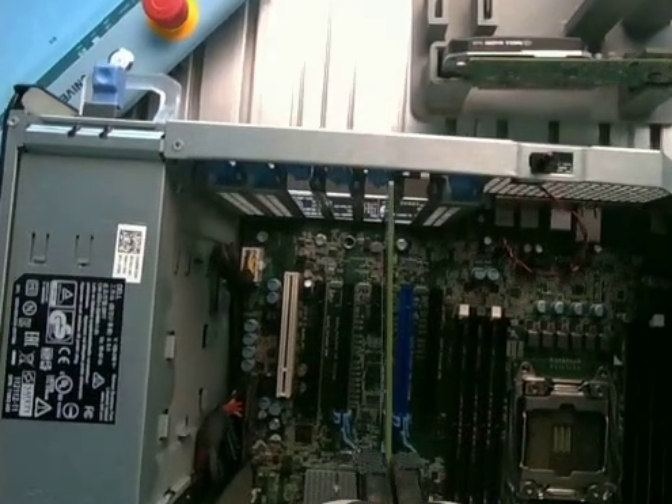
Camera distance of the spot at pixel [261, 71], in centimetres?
It's 42 centimetres away.
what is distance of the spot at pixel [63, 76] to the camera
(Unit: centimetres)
Around 39 centimetres.
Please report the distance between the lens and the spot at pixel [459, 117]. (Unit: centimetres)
The camera is 41 centimetres from the spot at pixel [459, 117].
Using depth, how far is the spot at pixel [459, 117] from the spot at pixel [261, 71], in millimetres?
Estimated: 157 millimetres.
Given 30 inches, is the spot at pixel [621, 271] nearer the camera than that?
Yes
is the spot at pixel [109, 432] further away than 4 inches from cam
Yes
